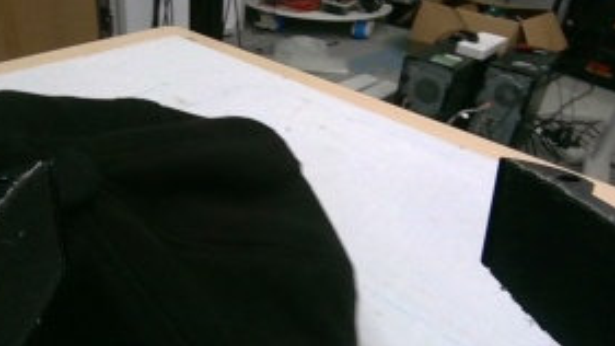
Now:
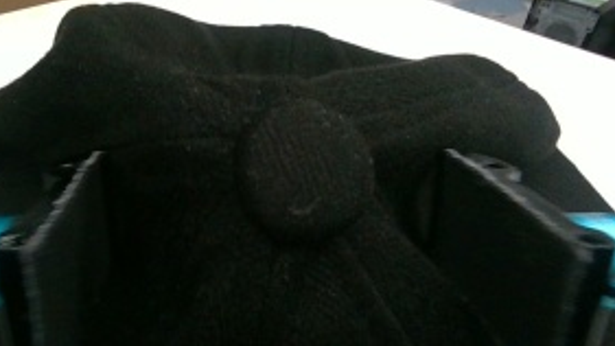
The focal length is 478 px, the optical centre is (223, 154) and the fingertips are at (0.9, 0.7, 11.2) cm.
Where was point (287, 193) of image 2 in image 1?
[55, 190]
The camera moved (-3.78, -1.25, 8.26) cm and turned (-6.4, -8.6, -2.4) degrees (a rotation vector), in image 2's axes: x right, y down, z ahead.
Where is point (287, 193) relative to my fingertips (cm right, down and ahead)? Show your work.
In image 1: (55, 190)
Lens distortion: small
Corrected for the turn = (55, 190) rotated by (6.4, 8.6, 2.4) degrees = (132, 131)
Parallax in x = 132 - 287 = -155 px
Pixels from centre = 132 - 223 = -91 px
Depth = (focal length * move right - pixels from centre * move ahead) / parallax = (478 * (-3.78) - (-91) * 8.26) / (-155) = (-1806.84 - (-751.66)) / (-155) = -1055.18 / (-155) = 6.8 cm
Right of the camera = (x - centre x) * depth / focal length = (287 - 223) * 6.8 / 478 = 0.9 cm
Down from the camera = (y - centre y) * depth / focal length = (193 - 154) * 6.8 / 478 = 0.6 cm
Offset = (right, down, depth) - fingertips = (0.9, 0.6, 6.8) - (0.9, 0.7, 11.2) = (0.0, -0.1, -4.4) cm
If I closed now, would that point be between the fingertips? maybe
